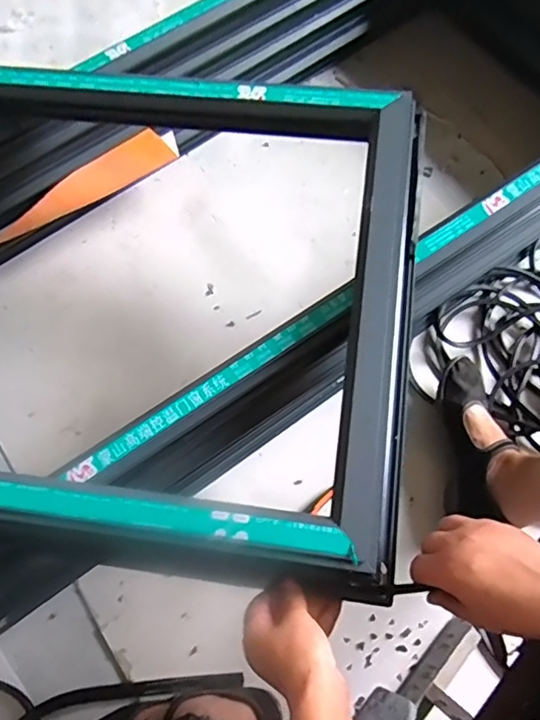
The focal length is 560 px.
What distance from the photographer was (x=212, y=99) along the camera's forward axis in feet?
2.22

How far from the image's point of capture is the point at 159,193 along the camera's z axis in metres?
1.04

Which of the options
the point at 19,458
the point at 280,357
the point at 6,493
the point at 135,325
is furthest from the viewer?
the point at 135,325

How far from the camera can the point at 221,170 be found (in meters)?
1.05

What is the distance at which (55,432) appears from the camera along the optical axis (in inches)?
33.96

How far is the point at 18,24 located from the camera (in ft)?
3.98

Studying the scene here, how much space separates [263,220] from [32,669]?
785mm

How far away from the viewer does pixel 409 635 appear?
2.396 ft

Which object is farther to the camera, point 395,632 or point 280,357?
point 395,632

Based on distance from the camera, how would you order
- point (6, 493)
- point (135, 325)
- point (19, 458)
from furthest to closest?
point (135, 325) > point (19, 458) > point (6, 493)

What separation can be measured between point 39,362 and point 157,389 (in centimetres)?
20.1

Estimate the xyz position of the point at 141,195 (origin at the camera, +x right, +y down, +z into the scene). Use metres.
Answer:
(-0.234, -0.295, 1.043)

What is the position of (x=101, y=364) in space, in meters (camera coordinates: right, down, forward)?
(-0.277, 0.011, 0.919)

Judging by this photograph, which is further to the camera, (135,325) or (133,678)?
(135,325)

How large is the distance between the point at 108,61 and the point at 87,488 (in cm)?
61.1

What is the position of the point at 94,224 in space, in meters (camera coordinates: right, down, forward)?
(-0.318, -0.239, 1.029)

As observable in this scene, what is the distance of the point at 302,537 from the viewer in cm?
47.1

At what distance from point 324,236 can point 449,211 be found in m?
0.25

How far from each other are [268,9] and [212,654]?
97.1cm

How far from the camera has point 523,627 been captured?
1.276 ft

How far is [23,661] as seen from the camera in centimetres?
73.2

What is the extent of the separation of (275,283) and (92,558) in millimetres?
559
